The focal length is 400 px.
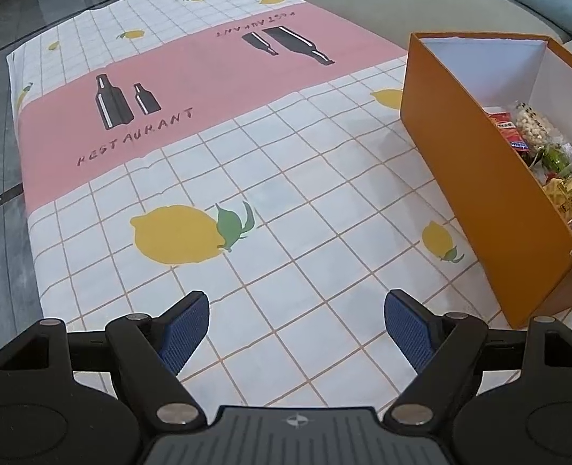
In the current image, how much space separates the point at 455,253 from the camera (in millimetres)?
333

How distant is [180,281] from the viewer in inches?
13.11

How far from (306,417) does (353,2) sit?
31.76 inches

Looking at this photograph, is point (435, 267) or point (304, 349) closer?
point (304, 349)

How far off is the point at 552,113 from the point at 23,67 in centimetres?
95.5

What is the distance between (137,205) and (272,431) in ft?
1.205

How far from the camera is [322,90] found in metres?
0.492

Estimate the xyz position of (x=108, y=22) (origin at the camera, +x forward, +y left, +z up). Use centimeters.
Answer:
(73.0, 39.7, 45.6)

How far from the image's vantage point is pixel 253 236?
357 mm

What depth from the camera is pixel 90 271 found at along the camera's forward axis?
34.3cm

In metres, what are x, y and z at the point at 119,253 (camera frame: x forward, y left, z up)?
(0.353, 0.157, -0.022)

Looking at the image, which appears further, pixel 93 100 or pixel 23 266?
pixel 23 266

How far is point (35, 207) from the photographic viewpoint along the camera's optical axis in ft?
1.308

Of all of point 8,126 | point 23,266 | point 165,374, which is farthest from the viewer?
point 8,126

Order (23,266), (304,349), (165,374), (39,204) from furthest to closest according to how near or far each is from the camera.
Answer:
1. (23,266)
2. (39,204)
3. (304,349)
4. (165,374)

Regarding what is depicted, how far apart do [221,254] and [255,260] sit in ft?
0.103

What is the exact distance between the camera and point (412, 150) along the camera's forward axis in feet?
1.368

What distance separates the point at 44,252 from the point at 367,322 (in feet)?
1.056

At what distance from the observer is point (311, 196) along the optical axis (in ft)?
1.256

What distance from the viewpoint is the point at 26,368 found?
0.076 metres

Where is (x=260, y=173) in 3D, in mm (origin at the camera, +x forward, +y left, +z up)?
(406, 27, 61)

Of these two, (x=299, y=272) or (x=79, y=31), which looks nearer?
(x=299, y=272)

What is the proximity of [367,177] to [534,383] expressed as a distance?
0.345m
